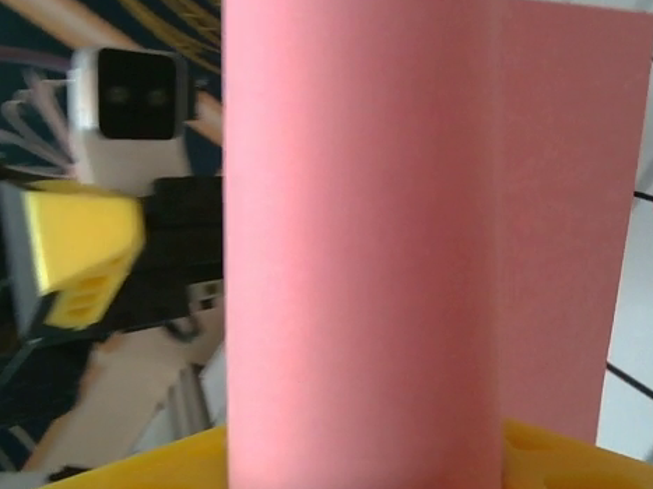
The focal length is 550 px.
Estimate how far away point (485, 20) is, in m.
0.07
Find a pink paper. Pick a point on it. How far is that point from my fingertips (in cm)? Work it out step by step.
Where the fingertips would meet: at (366, 445), depth: about 9.3 cm
Pink paper: at (362, 85), depth: about 5.9 cm
Forward = object depth - fingertip depth = 5.9 - 9.3 = -3.4 cm
Right of the fingertips: about -0.1 cm
Down from the fingertips: about -5.1 cm
Total distance = sqrt(forward^2 + right^2 + down^2) = sqrt((-3.4)^2 + (-0.1)^2 + (-5.1)^2) = 6.1 cm
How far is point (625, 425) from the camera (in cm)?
27.9
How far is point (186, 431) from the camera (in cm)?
67.2
